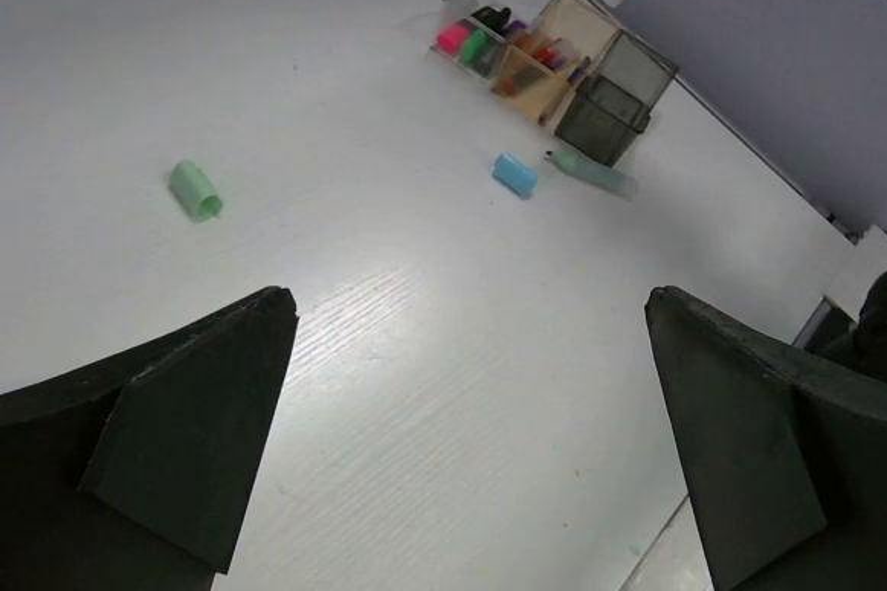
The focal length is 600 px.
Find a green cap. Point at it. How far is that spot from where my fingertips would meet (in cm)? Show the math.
Where the fingertips would meet: pixel (469, 298), depth ~ 14.9 cm
Green cap: pixel (191, 187), depth ~ 42.9 cm
Forward = object depth - fingertip depth = 42.9 - 14.9 = 28.0 cm
Right of the fingertips ~ -21.2 cm
Down from the fingertips ~ -4.9 cm
Total distance = sqrt(forward**2 + right**2 + down**2) = sqrt(28.0**2 + (-21.2)**2 + (-4.9)**2) = 35.5 cm
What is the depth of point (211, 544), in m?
0.11
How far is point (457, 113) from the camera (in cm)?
60.2
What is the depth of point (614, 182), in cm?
62.7
